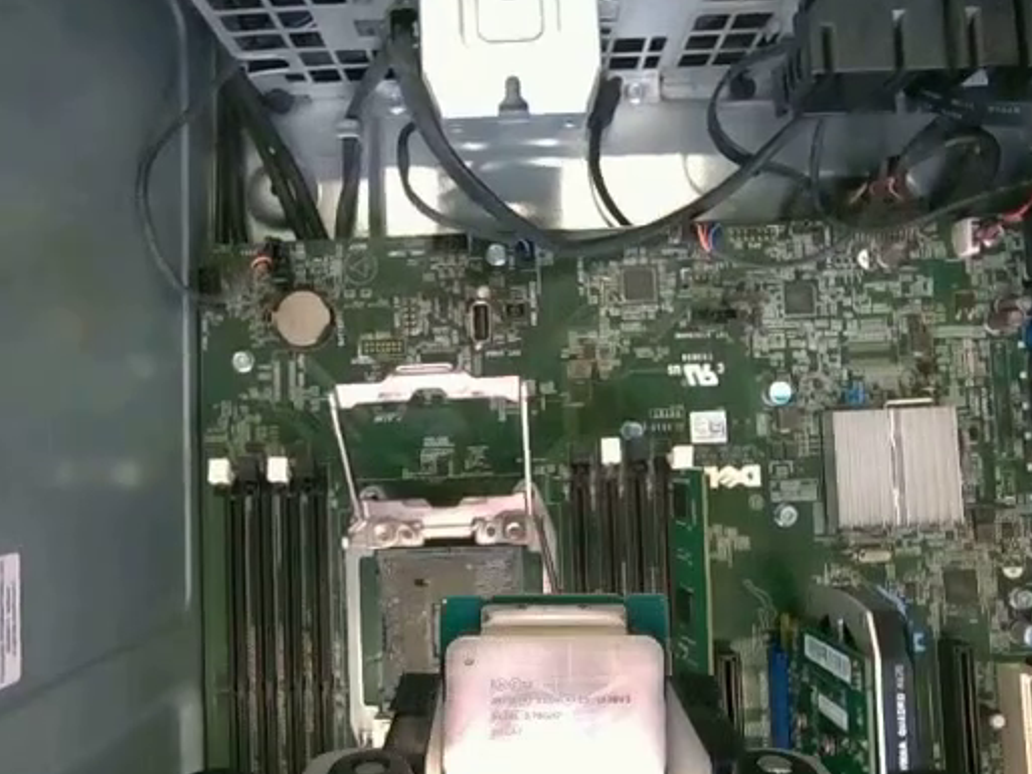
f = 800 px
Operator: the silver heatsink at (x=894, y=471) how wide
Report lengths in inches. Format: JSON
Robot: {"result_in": 1.8}
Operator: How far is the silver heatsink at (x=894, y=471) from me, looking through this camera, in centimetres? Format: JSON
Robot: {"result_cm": 27.5}
